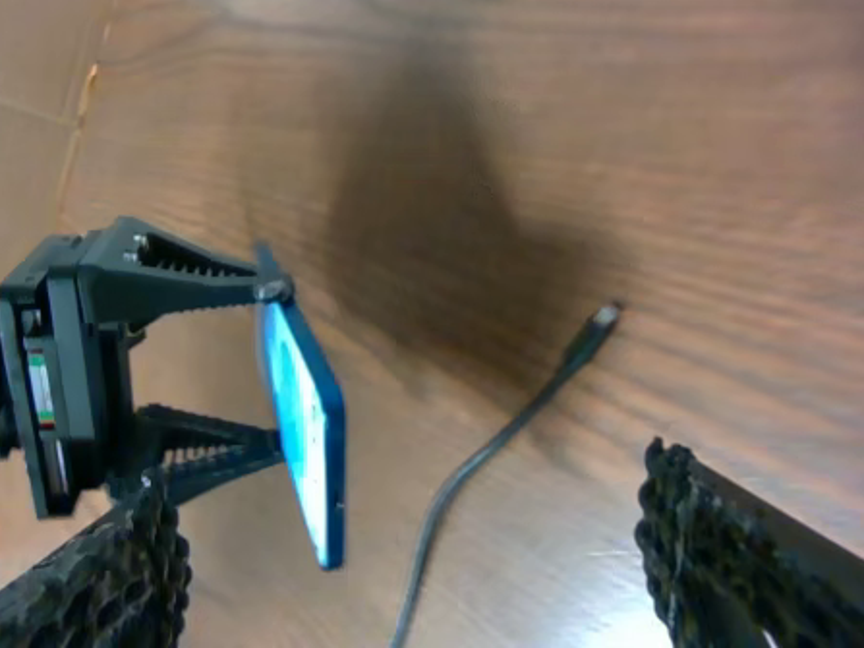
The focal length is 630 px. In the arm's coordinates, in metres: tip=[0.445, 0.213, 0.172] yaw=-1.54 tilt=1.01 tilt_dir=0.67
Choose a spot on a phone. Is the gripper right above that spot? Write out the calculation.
Phone: pixel (304, 387)
Spot straight below the gripper: (738, 517)
Error right in the picture ~ -0.104 m
Error up in the picture ~ 0.042 m
Picture right, in the arm's axes = (cos(yaw), sin(yaw)) = (cos(-1.54), sin(-1.54)) = (0.031, -1.000)
Picture up, in the arm's axes = (-sin(yaw), cos(yaw)) = (1.000, 0.031)
Move = error right * picture right + error up * picture up = -0.104 * (0.031, -1.000) + 0.042 * (1.000, 0.031) = (0.039, 0.105) m
Target = tip + move = (0.445, 0.213) + (0.039, 0.105) = (0.484, 0.318) m
Length of the move = sqrt(0.039**2 + 0.105**2) = 0.112 m
Lined up (within 0.02 m)? 0.112 >= 0.02, so no
